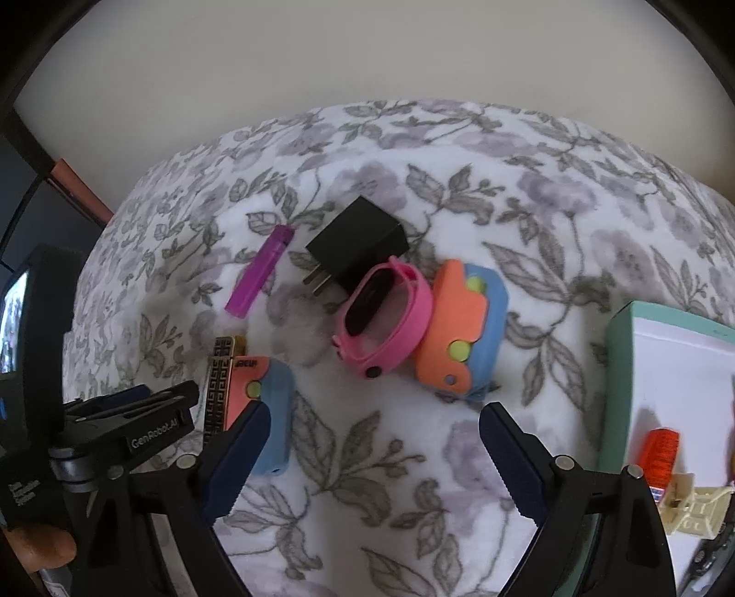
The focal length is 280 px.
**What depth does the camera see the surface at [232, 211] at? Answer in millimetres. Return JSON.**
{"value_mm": 248}

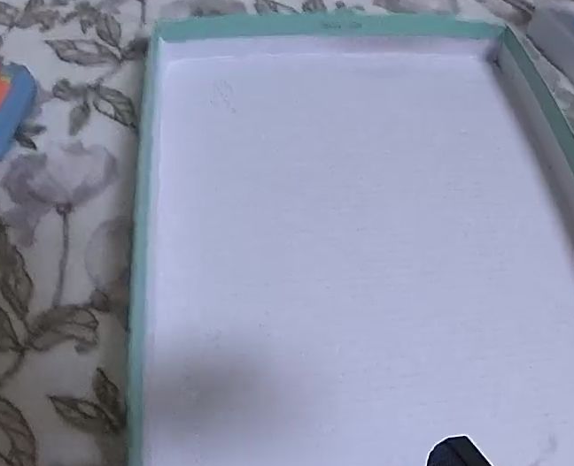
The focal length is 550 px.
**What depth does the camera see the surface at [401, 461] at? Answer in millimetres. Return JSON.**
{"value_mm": 204}

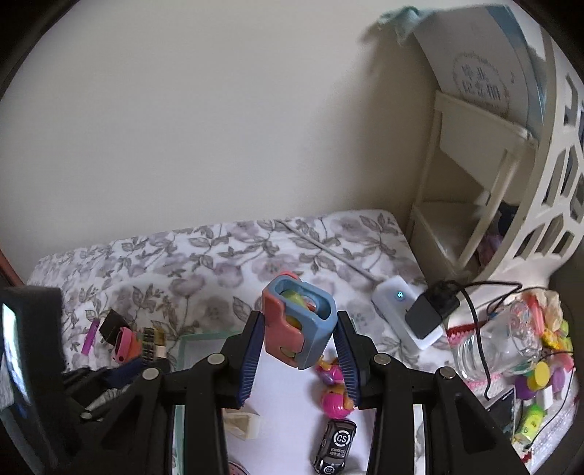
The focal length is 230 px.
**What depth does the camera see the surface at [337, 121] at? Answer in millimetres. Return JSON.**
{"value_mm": 349}

